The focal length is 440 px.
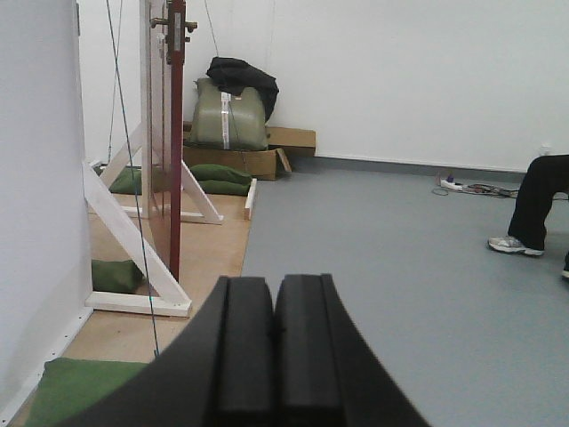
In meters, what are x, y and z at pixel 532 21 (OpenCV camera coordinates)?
(2.141, -1.432, 3.685)

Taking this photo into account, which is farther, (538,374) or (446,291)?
(446,291)

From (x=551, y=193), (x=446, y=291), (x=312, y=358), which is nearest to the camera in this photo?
(x=312, y=358)

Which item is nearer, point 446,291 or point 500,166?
point 446,291

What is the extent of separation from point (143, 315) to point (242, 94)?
231.4cm

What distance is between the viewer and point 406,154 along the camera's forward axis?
4.078 metres

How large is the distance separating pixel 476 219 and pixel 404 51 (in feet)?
5.211

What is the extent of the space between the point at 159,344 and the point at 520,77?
146.73 inches

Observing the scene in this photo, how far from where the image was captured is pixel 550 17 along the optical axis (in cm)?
367.0

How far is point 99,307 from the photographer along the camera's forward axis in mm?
1675

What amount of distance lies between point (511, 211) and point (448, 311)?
1.768 metres

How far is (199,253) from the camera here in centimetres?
221.0

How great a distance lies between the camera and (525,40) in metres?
3.729

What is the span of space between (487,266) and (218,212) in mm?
1570

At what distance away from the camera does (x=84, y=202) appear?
1.589 meters

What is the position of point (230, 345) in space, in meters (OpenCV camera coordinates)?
(-0.009, 0.032, 0.093)

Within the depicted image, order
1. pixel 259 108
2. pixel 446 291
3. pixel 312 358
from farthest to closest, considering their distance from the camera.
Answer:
pixel 259 108, pixel 446 291, pixel 312 358

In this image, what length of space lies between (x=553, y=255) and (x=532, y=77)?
1938 millimetres

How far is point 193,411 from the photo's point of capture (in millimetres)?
71

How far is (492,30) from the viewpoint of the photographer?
3.716 m

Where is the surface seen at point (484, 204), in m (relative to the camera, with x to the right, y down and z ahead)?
(1.619, 0.078, 3.424)

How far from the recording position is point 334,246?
2.444 meters

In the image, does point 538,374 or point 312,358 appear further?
point 538,374
